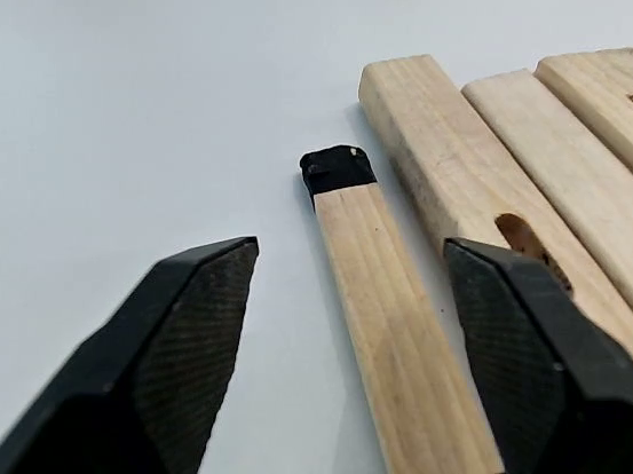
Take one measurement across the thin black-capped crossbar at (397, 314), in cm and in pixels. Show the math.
Actual size ≈ 2.7 cm
Edge pixels: (348, 331), (431, 303)
Size in pixels = √((431 - 348)² + (331 - 303)²) = 88 px
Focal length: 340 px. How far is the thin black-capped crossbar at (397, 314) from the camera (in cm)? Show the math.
Depth = focal length · actual size / size in pixels = 340 · 2.7 / 88 = 10.4 cm
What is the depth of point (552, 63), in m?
0.154
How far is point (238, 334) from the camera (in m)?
0.086
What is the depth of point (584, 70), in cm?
15.2
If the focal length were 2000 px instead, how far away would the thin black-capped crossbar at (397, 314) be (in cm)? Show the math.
Depth = focal length · actual size / size in pixels = 2000 · 2.7 / 88 = 61.4 cm
